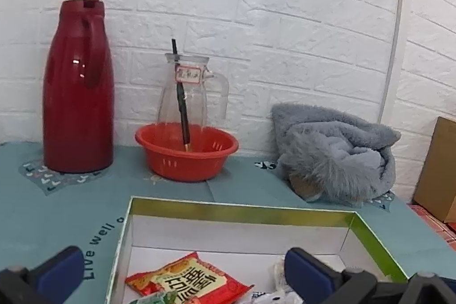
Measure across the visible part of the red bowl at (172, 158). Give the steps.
Real size ≈ 13.9 cm
Edge pixels: (145, 151), (227, 156)
Size in the image = √((227 - 145)² + (156 - 151)²) = 82 px
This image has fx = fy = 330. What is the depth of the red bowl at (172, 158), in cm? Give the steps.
Distance from the camera = focal length · real size / size in the image = 330 · 13.9 / 82 = 55.9 cm
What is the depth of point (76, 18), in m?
0.48
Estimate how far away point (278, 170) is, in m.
0.62
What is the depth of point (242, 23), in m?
0.61
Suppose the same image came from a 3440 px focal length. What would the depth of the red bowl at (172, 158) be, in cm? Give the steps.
Distance from the camera = focal length · real size / size in the image = 3440 · 13.9 / 82 = 583.1 cm
